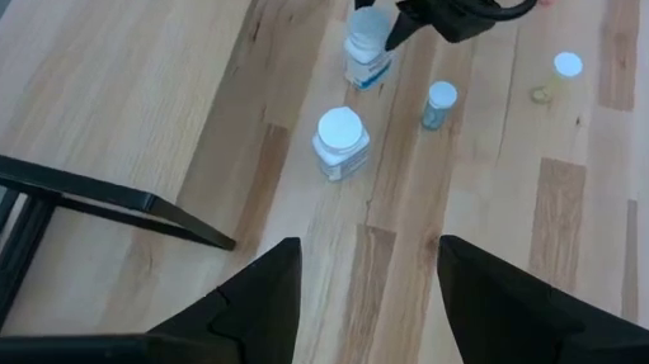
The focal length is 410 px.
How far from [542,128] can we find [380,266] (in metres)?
0.233

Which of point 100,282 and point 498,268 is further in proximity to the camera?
point 100,282

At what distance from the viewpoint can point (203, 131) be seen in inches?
11.79

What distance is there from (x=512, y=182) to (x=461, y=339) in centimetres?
37.5

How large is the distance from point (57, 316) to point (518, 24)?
0.595 m

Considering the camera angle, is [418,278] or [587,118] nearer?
[418,278]

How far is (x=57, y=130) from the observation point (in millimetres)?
301

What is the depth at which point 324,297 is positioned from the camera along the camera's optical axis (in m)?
0.403

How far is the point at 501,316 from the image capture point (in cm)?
7.3

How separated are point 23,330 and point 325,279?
0.305 meters

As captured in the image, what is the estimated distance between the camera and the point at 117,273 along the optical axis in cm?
42.0

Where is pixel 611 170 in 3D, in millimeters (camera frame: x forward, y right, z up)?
(422, 301, 12)

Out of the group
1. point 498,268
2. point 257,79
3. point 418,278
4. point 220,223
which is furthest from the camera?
point 257,79

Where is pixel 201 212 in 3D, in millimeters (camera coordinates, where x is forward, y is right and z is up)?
(435, -130, -32)

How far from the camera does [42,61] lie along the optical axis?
31.9cm

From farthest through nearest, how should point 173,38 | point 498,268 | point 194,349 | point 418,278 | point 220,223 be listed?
1. point 220,223
2. point 418,278
3. point 173,38
4. point 498,268
5. point 194,349

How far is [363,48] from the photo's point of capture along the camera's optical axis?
0.414 meters

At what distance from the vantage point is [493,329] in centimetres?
7.6

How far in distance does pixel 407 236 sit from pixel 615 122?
0.262 meters

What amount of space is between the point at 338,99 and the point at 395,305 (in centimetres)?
22.9

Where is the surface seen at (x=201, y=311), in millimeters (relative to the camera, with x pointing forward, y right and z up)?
(66, -20, -21)

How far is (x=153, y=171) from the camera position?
288 mm

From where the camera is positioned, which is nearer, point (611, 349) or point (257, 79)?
point (611, 349)
